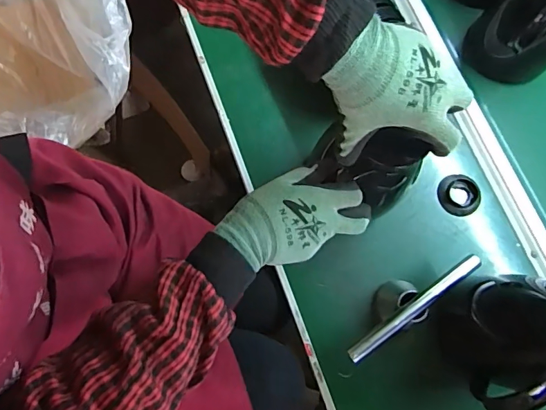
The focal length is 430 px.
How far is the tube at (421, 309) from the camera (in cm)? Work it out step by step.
Endpoints: (350, 358), (481, 260)
True span ≈ 19.9 cm
Span in the image = √((481 - 350)² + (358 - 260)²) = 164 px
Depth = focal length × true span / span in the image = 430 × 19.9 / 164 = 52.2 cm
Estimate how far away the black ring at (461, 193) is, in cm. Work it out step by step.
Endpoints: (437, 195), (481, 195)
True span ≈ 6.4 cm
Span in the image = 481 - 437 = 44 px
Depth = focal length × true span / span in the image = 430 × 6.4 / 44 = 62.5 cm
